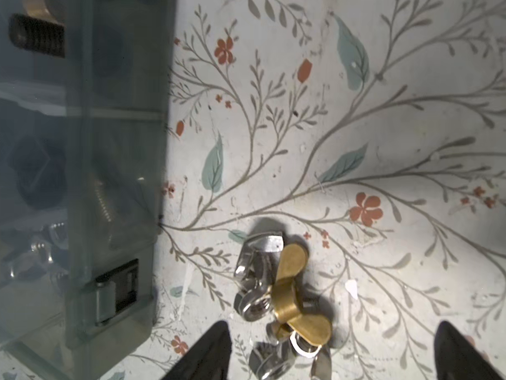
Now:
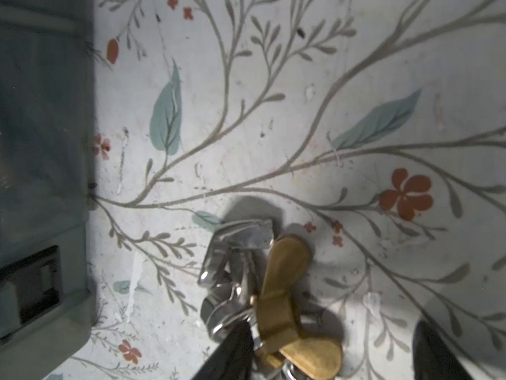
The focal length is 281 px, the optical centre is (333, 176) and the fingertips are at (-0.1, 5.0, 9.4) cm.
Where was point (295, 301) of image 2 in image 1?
[299, 290]
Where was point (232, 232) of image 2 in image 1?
[256, 240]
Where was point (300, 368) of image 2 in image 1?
[302, 337]
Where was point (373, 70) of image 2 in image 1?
[339, 133]
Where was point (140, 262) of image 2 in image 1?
[191, 270]
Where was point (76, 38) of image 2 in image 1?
[158, 123]
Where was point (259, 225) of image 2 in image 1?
[274, 235]
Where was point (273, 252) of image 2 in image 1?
[283, 254]
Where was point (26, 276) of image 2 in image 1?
[120, 278]
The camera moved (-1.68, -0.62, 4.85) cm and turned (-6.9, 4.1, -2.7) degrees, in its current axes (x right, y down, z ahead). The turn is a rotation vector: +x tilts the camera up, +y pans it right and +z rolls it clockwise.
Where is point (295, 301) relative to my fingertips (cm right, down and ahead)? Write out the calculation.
In image 1: (299, 290)
Lens distortion: small
Corrected for the turn = (299, 290) rotated by (6.9, -4.1, 2.7) degrees = (276, 251)
Shift in y = 251 - 301 = -50 px
Pixels from centre = 251 - 176 = 75 px
Depth = (focal length * move down - pixels from centre * move ahead) / shift = (281 * (-0.62) - 75 * 4.85) / (-50) = (-174.22 - 363.75) / (-50) = -537.97 / (-50) = 10.8 cm
Right of the camera ≈ -1.5 cm
Down from the camera ≈ 4.5 cm
From the fingertips = (right, down, depth) - fingertips = (-1.5, 4.5, 10.8) - (-0.1, 5.0, 9.4) = (-1.4, -0.5, 1.4) cm
Is that point where the fingertips would close? maybe
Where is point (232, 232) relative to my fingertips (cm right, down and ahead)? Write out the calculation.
In image 1: (256, 240)
Lens distortion: small
Corrected for the turn = (256, 240) rotated by (6.9, -4.1, 2.7) degrees = (233, 202)
Shift in y = 202 - 232 = -30 px
Pixels from centre = 202 - 176 = 26 px
Depth = (focal length * move down - pixels from centre * move ahead) / shift = (281 * (-0.62) - 26 * 4.85) / (-30) = (-174.22 - 126.1) / (-30) = -300.32 / (-30) = 10.0 cm
Right of the camera ≈ -3.6 cm
Down from the camera ≈ 1.8 cm
From the fingertips = (right, down, depth) - fingertips = (-3.6, 1.8, 10.0) - (-0.1, 5.0, 9.4) = (-3.5, -3.2, 0.6) cm
Is that point where the fingertips would close? no
